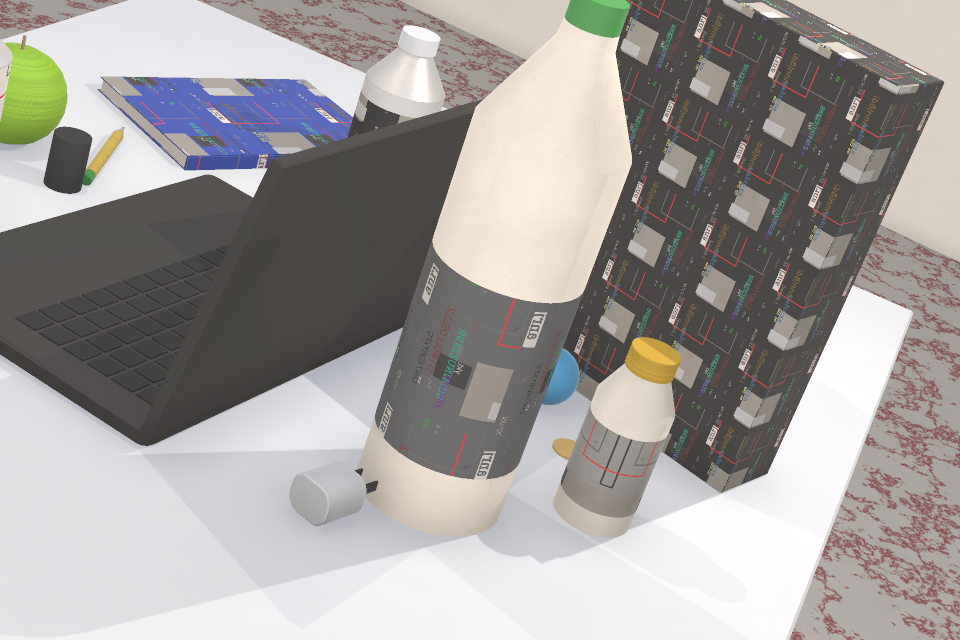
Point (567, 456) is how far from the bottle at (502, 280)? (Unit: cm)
22.4 centimeters.

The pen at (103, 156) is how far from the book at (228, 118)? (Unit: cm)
15.1 centimeters.

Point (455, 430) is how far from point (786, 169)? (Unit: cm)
27.2 centimeters.

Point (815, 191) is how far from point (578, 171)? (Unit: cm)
22.2 centimeters.

